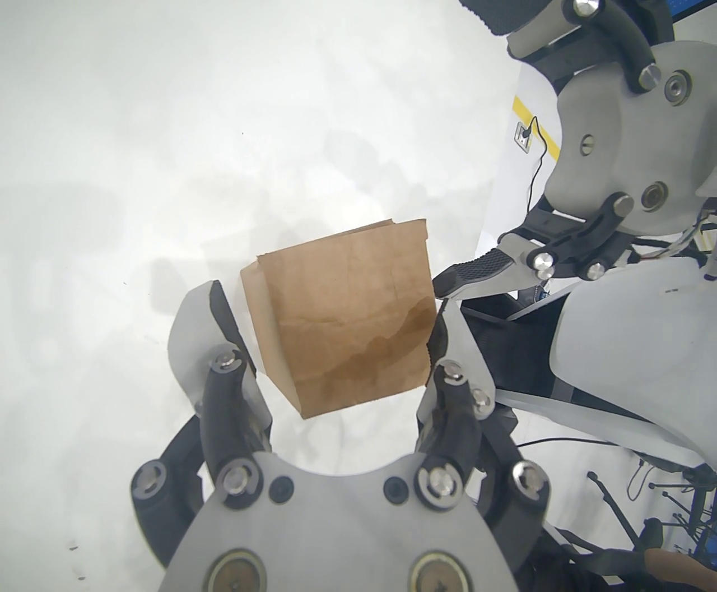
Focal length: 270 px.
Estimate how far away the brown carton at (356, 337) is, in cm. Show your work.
True size ≈ 8.2 cm
Endpoints: (329, 236), (373, 399)
Size in the image = √((373 − 329)² + (399 − 236)²) = 169 px
Depth = focal length × true size ÷ size in the image = 270 × 8.2 ÷ 169 = 13.1 cm
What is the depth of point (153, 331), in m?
0.165
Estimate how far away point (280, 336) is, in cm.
11.8
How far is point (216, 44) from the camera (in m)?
0.178
